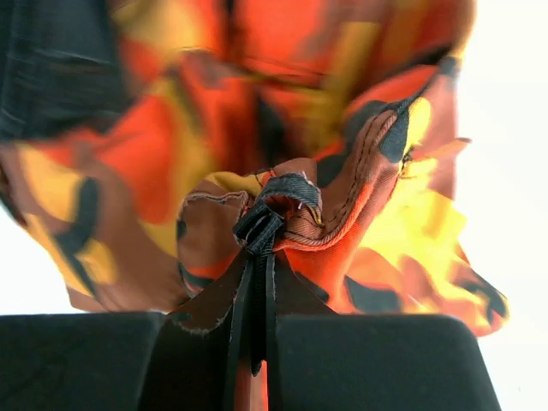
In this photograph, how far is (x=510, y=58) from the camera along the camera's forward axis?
0.368 m

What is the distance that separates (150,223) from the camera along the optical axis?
18.6 cm

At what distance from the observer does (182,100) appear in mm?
195

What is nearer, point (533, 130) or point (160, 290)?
point (160, 290)

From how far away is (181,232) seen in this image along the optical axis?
154 millimetres

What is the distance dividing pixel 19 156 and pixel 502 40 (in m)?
0.444

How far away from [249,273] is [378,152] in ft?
0.230

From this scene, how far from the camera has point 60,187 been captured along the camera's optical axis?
17.6cm

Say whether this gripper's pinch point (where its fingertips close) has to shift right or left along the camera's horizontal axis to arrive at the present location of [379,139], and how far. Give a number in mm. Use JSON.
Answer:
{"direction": "right", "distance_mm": 47}

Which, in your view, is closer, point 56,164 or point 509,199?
point 56,164

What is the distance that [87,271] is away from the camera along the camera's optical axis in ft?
0.601

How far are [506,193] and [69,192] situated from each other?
0.450 m

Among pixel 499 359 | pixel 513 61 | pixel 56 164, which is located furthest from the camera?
pixel 499 359

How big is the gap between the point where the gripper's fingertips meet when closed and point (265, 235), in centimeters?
2.9

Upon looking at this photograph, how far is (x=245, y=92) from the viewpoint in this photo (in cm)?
21.0

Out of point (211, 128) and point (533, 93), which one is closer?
point (211, 128)

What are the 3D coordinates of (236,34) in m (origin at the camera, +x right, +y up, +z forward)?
(-0.024, 0.108, 0.210)

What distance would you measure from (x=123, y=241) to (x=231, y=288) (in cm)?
11.3

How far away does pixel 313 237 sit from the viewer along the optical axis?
130 mm

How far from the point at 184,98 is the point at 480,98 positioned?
1.055 ft

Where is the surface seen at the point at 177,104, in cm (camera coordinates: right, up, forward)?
(-5.7, 6.0, 19.5)

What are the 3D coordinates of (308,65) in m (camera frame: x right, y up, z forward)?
(0.021, 0.090, 0.213)

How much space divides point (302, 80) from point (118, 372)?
209 millimetres

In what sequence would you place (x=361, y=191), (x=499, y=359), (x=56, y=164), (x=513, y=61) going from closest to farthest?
1. (x=361, y=191)
2. (x=56, y=164)
3. (x=513, y=61)
4. (x=499, y=359)

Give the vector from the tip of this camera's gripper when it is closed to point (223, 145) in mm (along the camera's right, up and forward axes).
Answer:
(-26, 57, 53)

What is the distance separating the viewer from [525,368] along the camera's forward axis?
1.617ft

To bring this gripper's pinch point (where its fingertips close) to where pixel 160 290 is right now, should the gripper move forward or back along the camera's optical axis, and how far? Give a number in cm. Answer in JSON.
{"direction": "forward", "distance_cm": 3.1}
